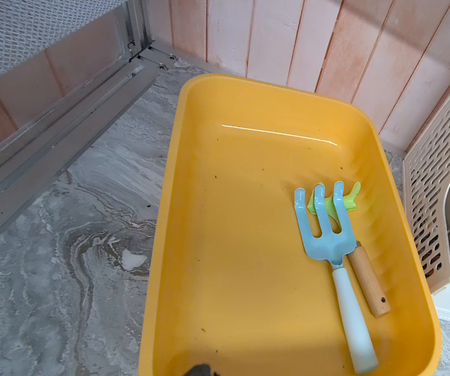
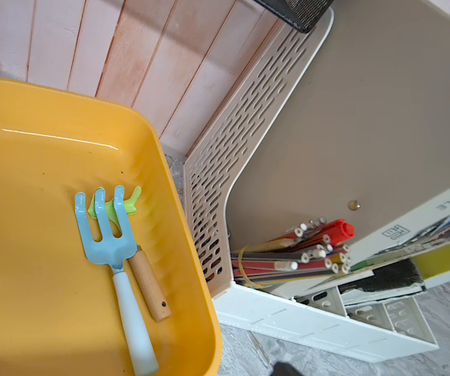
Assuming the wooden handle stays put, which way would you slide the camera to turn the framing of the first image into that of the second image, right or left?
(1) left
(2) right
2

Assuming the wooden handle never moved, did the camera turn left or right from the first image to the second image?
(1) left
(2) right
2

